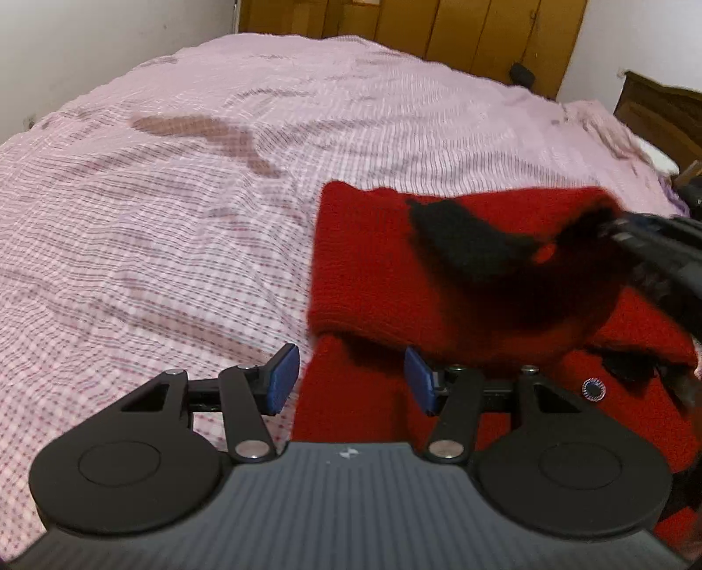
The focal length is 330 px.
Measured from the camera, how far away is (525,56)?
1874mm

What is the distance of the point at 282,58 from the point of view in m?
0.703

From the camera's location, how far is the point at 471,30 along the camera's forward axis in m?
1.826

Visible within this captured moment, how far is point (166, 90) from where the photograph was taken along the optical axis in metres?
0.448

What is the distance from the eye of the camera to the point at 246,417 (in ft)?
0.238

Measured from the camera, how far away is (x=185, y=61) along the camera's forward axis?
62.3cm

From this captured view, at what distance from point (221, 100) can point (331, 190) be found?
1.016 ft

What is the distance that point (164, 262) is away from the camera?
0.692 feet

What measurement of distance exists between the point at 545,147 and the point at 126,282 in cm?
71.0

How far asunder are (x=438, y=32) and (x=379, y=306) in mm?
2576

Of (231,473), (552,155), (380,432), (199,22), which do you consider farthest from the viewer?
(199,22)

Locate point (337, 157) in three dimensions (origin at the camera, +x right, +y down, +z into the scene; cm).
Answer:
(-1.7, -13.3, 35.2)

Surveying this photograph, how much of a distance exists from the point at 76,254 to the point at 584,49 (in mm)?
2958

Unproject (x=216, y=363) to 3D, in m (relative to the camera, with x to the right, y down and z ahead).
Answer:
(-0.078, 0.049, 0.172)

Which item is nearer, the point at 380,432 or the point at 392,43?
the point at 380,432

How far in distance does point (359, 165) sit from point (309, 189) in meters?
0.081

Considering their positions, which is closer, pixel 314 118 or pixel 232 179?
pixel 232 179

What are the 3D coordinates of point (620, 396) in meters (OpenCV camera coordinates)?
(0.216, 0.096, 0.187)

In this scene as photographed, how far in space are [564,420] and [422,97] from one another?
705 millimetres

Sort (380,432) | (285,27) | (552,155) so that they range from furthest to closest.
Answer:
(285,27) → (552,155) → (380,432)

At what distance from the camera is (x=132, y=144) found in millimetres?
296

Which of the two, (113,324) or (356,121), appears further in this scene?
(356,121)

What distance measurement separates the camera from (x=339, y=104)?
0.480m
